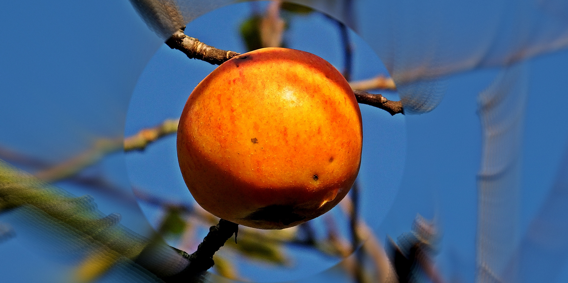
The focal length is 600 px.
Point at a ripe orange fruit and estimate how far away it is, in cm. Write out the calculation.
Location: (271, 138)
Opposite edges: (187, 184), (353, 93)
Size in pixels = sqrt((353 - 187)^2 + (184 - 93)^2) = 189 px
Physical size ≈ 6.7 cm
Distance from the camera = focal length * physical size / size in pixels = 600 * 6.7 / 189 = 21.3 cm
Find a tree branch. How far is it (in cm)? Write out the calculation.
Location: (198, 49)
Opposite edges: (168, 38), (239, 54)
Size in pixels = sqrt((239 - 168)^2 + (54 - 38)^2) = 73 px
Physical size ≈ 3.0 cm
Distance from the camera = focal length * physical size / size in pixels = 600 * 3.0 / 73 = 24.7 cm
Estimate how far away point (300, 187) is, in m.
0.212
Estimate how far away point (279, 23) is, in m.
0.326
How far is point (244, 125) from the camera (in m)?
0.206
